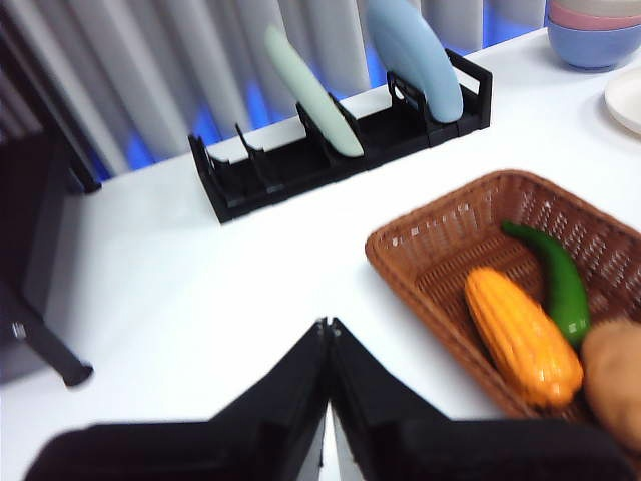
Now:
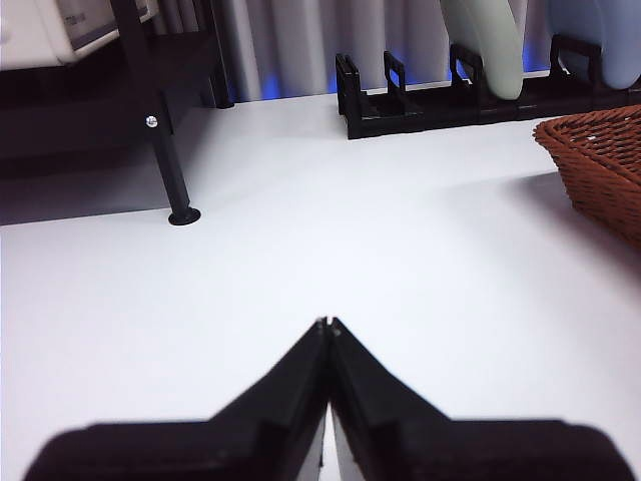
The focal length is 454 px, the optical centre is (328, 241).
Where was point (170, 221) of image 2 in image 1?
[67, 384]
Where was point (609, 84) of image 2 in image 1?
[438, 120]
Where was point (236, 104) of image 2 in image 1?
[104, 184]
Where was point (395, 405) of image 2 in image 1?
on the gripper
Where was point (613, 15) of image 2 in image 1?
[427, 74]
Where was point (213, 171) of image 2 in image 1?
[96, 299]
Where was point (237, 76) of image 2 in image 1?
[96, 154]
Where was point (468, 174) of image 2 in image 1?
[327, 259]
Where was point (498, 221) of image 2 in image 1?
[352, 320]
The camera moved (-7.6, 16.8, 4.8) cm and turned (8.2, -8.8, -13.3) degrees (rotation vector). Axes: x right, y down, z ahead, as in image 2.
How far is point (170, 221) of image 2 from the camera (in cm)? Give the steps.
Same point in image 1: (67, 384)
Lens distortion: small
Corrected for the turn = (67, 384) rotated by (-8.2, 8.8, 13.3) degrees = (112, 389)
Disparity in y = 389 - 221 = 168 px
Pixels from centre = 389 - 241 = 148 px
Depth = (focal length * move down - pixels from centre * move ahead) / disparity = (454 * 16.8 - 148 * 4.8) / 168 = (7627.2 - 710.4) / 168 = 6916.8 / 168 = 41.2 cm
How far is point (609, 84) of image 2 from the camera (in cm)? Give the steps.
Same point in image 1: (438, 120)
Lens distortion: small
Corrected for the turn = (438, 120) rotated by (-8.2, 8.8, 13.3) degrees = (530, 220)
Disparity in y = 220 - 84 = 136 px
Pixels from centre = 220 - 241 = -21 px
Depth = (focal length * move down - pixels from centre * move ahead) / disparity = (454 * 16.8 - (-21) * 4.8) / 136 = (7627.2 - (-100.8)) / 136 = 7728 / 136 = 56.8 cm
